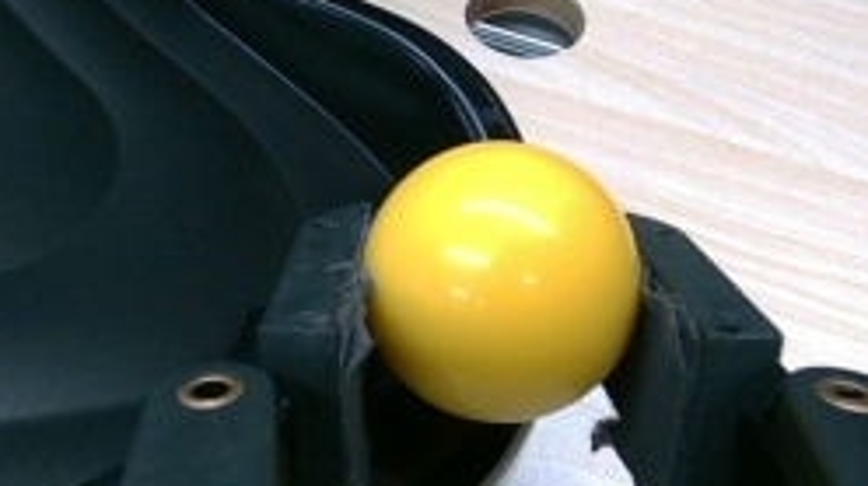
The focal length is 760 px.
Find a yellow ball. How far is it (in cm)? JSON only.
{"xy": [498, 253], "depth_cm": 8.1}
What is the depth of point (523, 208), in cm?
8.3
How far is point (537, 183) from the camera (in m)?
0.085
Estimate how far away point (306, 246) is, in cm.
9.3
